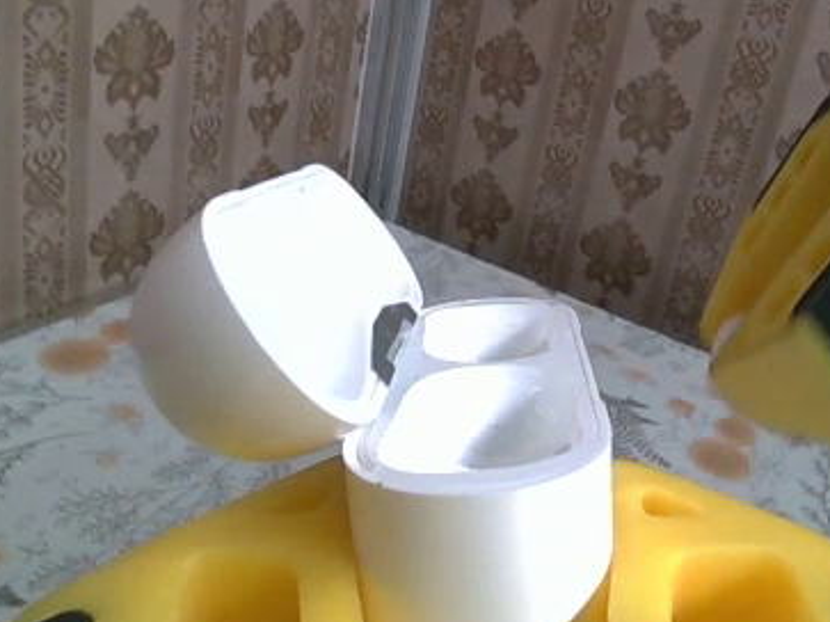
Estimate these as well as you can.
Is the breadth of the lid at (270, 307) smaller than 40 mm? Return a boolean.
true
